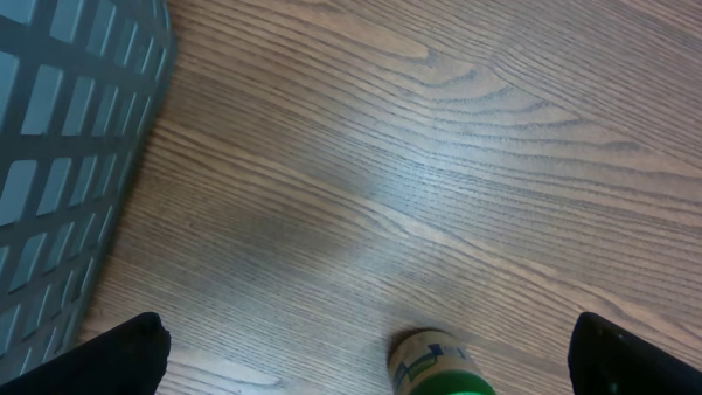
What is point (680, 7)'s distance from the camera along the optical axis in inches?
11.45

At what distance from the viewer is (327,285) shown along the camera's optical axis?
299mm

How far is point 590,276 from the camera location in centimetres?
31.0

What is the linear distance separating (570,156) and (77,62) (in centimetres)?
32.0

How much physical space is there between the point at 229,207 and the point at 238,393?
0.15 meters

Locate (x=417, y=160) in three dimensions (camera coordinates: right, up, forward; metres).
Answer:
(0.051, 0.028, 0.293)

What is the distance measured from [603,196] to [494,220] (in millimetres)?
91

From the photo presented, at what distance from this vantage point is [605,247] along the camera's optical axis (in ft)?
1.01

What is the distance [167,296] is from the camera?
29.4 cm

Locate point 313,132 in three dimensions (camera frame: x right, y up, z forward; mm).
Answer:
(-28, 49, 286)

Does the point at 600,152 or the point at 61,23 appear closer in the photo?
the point at 61,23

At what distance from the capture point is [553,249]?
30.6 centimetres

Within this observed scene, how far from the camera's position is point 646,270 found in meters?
0.31

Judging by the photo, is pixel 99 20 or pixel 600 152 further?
pixel 600 152

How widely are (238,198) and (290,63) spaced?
107mm

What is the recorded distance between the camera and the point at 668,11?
291 millimetres

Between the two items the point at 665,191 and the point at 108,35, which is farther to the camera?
the point at 665,191

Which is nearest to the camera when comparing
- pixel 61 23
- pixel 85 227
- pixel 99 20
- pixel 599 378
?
pixel 599 378

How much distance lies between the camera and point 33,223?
0.16 metres

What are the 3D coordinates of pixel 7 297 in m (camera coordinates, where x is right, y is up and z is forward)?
(-0.150, -0.044, 0.163)

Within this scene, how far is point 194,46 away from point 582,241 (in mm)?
337

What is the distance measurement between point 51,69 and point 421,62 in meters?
0.23

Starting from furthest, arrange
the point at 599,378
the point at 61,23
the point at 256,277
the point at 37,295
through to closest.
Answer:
1. the point at 256,277
2. the point at 37,295
3. the point at 61,23
4. the point at 599,378
